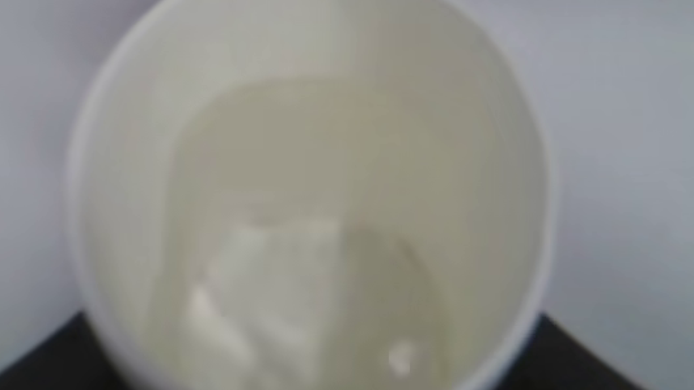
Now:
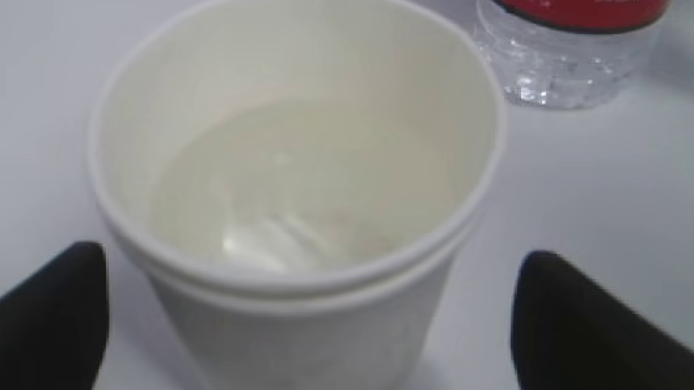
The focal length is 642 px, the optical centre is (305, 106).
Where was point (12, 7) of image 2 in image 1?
out of view
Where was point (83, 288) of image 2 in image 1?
on the gripper
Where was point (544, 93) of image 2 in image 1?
hidden
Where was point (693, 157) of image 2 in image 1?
[589, 150]
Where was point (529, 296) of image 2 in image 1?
on the gripper
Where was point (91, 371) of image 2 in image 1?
on the gripper
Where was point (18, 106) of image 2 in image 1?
out of view
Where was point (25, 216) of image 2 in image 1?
out of view
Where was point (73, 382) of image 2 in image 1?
on the gripper
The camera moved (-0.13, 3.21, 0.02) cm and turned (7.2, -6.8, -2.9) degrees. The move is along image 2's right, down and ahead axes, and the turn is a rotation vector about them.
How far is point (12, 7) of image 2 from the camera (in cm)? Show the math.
In image 1: out of view, so can't triangulate
Depth ≈ 29.8 cm
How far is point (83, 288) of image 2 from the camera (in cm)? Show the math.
In image 1: it moves with the camera, so can't triangulate
Depth ≈ 10.6 cm
